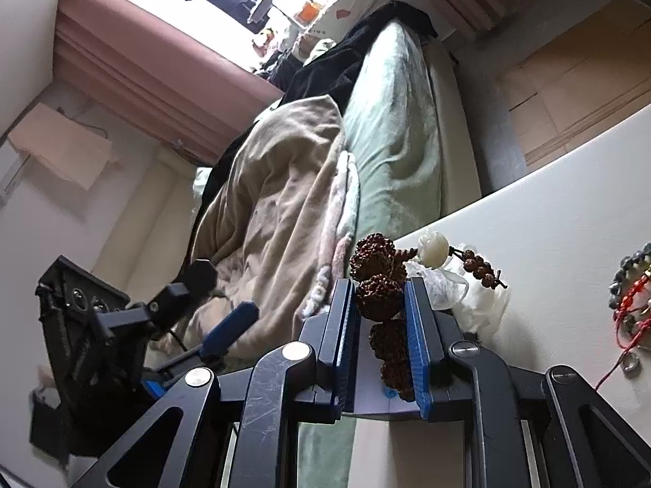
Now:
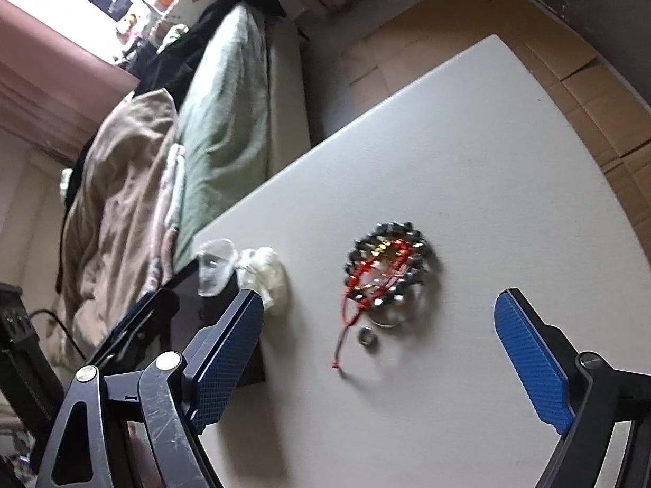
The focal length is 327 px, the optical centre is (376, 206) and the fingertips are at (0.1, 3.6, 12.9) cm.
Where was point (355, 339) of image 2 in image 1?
[619, 364]
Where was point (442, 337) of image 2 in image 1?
out of view
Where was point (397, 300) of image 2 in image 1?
out of view
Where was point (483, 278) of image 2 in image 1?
out of view
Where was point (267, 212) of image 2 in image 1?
[493, 226]
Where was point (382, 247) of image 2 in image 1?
out of view
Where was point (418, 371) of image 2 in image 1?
out of view
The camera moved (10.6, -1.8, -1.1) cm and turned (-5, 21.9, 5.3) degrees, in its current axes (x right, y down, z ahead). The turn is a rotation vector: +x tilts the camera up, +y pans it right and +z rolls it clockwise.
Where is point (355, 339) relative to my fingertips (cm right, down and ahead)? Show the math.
Same point in image 1: (619, 364)
Lens distortion: too large to triangulate
Depth by eye ~ 21.1 cm
Right of the camera ~ -1.5 cm
Down from the camera ~ 9.1 cm
Offset = (right, down, depth) - fingertips = (-1.5, 9.1, 21.1) - (0.1, 3.6, 12.9) = (-1.6, 5.5, 8.2) cm
Between the fingers? no
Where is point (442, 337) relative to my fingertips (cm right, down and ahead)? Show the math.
Same point in image 1: out of view, so can't triangulate
Depth by eye ~ 17.9 cm
Right of the camera ~ 3.9 cm
Down from the camera ~ 7.7 cm
Offset = (right, down, depth) - fingertips = (3.9, 7.7, 17.9) - (0.1, 3.6, 12.9) = (3.8, 4.1, 5.0) cm
Between the fingers? no
